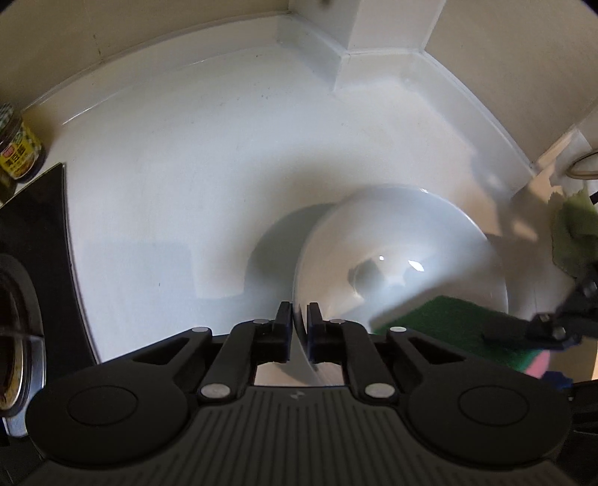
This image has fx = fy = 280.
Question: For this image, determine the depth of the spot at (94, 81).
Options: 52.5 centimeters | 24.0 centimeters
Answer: 24.0 centimeters

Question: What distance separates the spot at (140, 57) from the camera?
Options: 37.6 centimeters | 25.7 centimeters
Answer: 25.7 centimeters

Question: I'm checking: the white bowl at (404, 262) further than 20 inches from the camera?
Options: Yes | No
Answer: No

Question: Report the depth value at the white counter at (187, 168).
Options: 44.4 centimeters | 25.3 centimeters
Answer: 25.3 centimeters

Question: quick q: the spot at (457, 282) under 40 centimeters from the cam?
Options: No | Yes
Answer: Yes

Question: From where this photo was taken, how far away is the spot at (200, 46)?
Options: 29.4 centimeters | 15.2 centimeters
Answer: 29.4 centimeters

